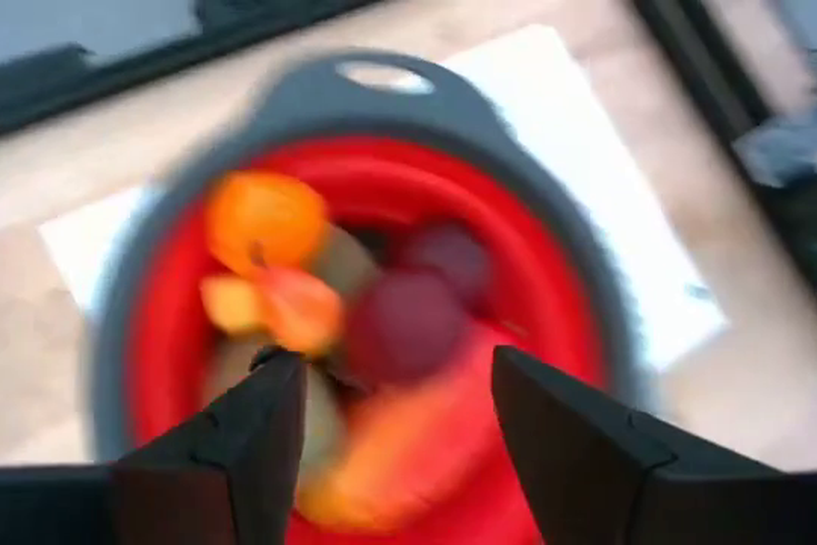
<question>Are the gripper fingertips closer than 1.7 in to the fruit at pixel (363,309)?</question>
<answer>no</answer>
